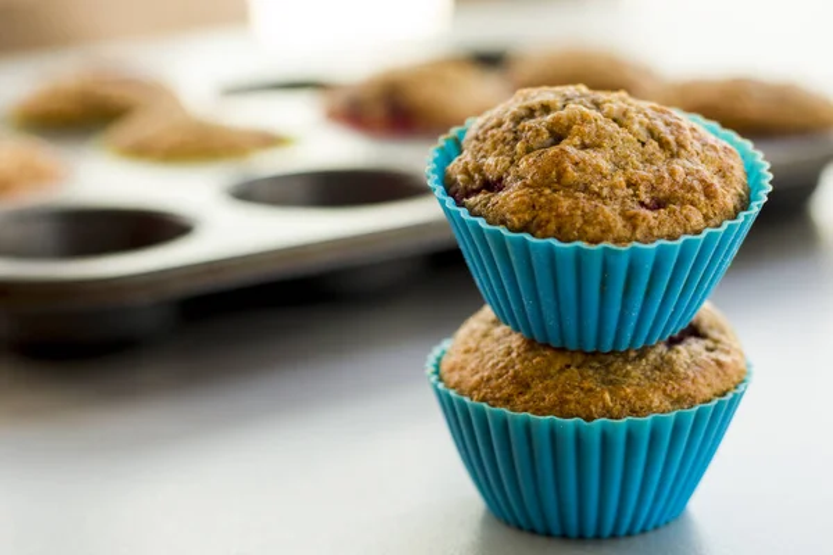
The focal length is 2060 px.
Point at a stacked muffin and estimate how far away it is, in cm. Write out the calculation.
Position in the image: (594, 307)
Opposite edges: (582, 536), (603, 95)
Apparent size = sqrt((603 - 582)**2 + (536 - 95)**2) = 441 px
Physical size ~ 9.3 cm
Distance = focal length * physical size / apparent size = 2060 * 9.3 / 441 = 43.4 cm
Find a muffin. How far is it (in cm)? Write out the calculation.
Position in the image: (596, 214)
Opposite edges: (435, 194), (749, 228)
Apparent size = sqrt((749 - 435)**2 + (228 - 194)**2) = 316 px
Physical size ~ 6.5 cm
Distance = focal length * physical size / apparent size = 2060 * 6.5 / 316 = 42.4 cm
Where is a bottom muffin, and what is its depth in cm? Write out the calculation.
Position in the image: (589, 423)
Opposite edges: (450, 426), (730, 418)
Apparent size = sqrt((730 - 450)**2 + (426 - 418)**2) = 280 px
Physical size ~ 6.0 cm
Distance = focal length * physical size / apparent size = 2060 * 6.0 / 280 = 44.1 cm
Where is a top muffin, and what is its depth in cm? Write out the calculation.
Position in the image: (596, 169)
Opposite edges: (457, 158), (746, 181)
Apparent size = sqrt((746 - 457)**2 + (181 - 158)**2) = 290 px
Physical size ~ 6.0 cm
Distance = focal length * physical size / apparent size = 2060 * 6.0 / 290 = 42.6 cm
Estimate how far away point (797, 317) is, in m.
0.580
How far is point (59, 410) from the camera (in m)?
0.529
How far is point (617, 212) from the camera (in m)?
0.417
